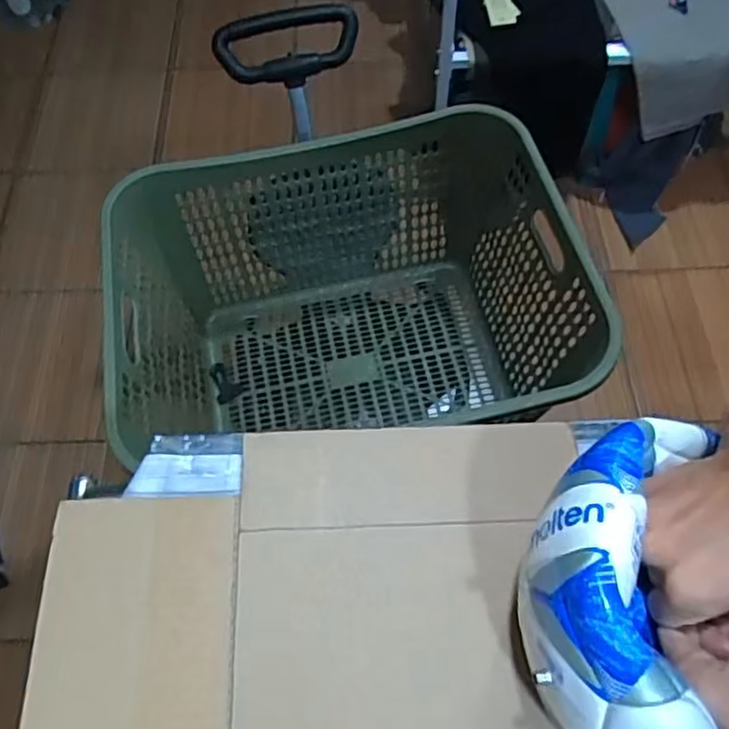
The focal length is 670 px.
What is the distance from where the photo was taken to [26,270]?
170.3 cm

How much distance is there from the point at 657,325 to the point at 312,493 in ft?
4.692

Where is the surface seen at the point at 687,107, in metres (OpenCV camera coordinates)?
(0.730, -0.582, 1.468)

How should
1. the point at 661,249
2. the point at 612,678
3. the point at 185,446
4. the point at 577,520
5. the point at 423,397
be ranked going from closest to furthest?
1. the point at 612,678
2. the point at 577,520
3. the point at 185,446
4. the point at 423,397
5. the point at 661,249

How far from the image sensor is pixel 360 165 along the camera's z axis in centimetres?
91.6

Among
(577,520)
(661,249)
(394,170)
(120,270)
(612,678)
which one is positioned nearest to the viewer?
(612,678)

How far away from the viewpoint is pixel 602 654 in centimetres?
34.1

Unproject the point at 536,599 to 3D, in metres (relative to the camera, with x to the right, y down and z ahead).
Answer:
(0.095, 0.128, 0.390)

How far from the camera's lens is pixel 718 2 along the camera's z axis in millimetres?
1429

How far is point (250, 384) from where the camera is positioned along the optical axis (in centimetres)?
103.8

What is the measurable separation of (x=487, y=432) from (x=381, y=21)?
6.420 ft

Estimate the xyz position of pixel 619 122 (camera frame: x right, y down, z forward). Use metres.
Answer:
(0.633, -0.603, 1.616)

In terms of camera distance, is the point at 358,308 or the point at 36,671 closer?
the point at 36,671

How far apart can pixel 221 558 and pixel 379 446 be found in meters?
0.137

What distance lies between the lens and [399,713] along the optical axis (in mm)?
447

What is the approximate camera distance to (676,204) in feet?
5.859

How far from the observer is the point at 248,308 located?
42.41 inches

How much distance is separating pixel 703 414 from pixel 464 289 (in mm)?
884

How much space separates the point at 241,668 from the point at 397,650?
10.1cm

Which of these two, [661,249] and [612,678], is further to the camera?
[661,249]

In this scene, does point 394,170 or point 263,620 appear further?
point 394,170

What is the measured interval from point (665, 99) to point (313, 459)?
1348mm

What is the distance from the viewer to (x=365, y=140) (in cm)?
87.9
